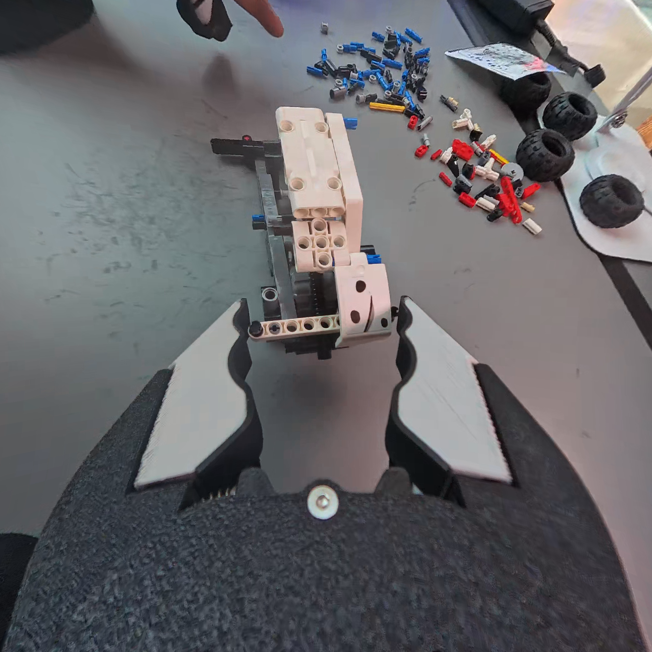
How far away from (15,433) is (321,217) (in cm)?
19.1

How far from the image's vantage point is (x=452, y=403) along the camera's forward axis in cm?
7.7

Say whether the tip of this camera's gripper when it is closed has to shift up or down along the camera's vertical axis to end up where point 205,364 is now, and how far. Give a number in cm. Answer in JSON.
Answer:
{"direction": "down", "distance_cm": 2.7}

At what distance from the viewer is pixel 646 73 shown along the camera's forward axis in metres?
0.283

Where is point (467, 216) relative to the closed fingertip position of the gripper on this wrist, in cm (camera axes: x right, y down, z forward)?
(13.4, -9.0, 10.7)

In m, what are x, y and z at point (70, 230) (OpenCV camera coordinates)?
(-0.169, -0.063, 0.181)

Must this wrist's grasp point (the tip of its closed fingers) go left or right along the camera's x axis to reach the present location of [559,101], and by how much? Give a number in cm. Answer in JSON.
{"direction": "right", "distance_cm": 26.4}

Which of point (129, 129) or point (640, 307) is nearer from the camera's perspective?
point (129, 129)

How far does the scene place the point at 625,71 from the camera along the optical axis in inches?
81.10

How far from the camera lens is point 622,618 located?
0.137 feet

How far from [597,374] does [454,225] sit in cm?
17.4

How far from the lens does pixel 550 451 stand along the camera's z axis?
0.065 meters

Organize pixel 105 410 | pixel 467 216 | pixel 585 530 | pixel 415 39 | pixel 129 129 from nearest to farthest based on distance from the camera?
1. pixel 585 530
2. pixel 105 410
3. pixel 129 129
4. pixel 467 216
5. pixel 415 39

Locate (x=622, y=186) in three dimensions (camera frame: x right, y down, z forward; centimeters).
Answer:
(30.3, -14.3, 27.9)

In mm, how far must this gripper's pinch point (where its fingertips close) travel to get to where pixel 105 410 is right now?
138

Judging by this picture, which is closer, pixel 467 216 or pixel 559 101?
pixel 467 216

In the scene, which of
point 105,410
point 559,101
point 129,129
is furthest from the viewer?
point 559,101

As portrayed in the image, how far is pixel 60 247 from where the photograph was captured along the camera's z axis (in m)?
0.177

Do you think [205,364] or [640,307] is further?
[640,307]

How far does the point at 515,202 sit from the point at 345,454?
0.282m

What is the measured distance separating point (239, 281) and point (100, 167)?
5.27 inches

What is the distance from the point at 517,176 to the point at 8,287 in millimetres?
429

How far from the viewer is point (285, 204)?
0.568 feet

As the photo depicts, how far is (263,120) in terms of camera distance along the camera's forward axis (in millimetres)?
248

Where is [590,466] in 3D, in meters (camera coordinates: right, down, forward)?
(0.194, 0.103, 0.201)

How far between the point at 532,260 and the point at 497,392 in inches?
9.60

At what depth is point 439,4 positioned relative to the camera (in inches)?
15.00
